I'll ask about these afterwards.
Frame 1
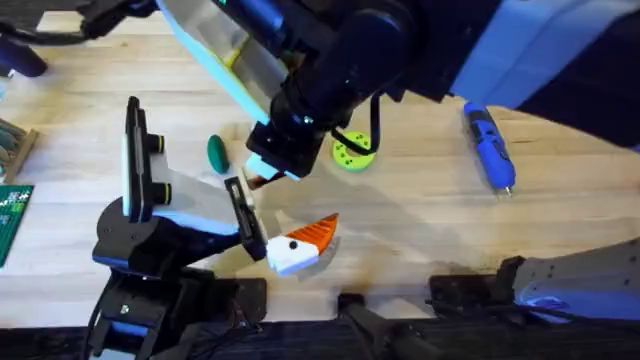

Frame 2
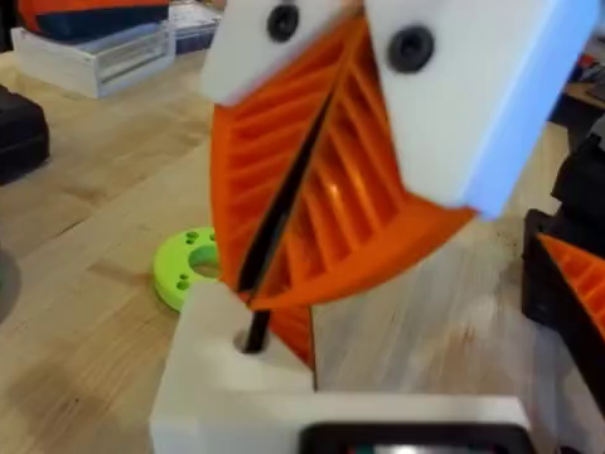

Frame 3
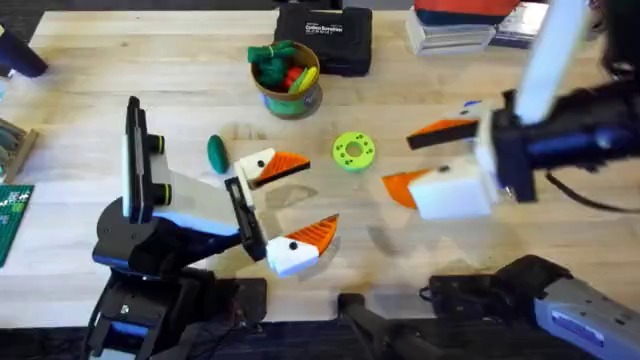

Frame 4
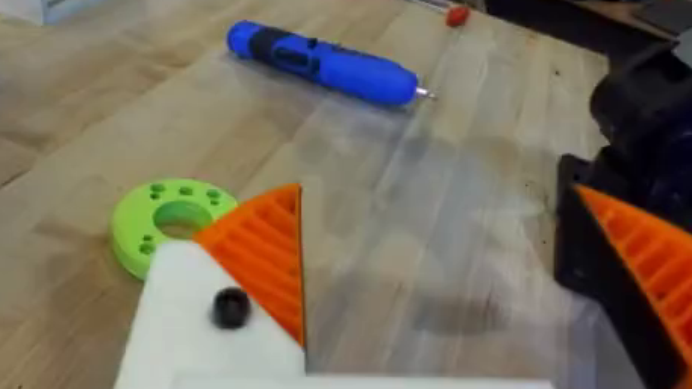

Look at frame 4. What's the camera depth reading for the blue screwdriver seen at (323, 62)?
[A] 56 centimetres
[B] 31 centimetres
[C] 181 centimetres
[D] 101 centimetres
A
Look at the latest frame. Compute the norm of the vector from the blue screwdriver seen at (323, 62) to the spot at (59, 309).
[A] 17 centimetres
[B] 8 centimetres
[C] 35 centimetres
C
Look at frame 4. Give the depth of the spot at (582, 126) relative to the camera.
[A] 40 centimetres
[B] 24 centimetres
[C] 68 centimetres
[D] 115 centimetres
C
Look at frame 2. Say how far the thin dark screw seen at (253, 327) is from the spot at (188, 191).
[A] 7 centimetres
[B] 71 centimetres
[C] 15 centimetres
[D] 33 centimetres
D
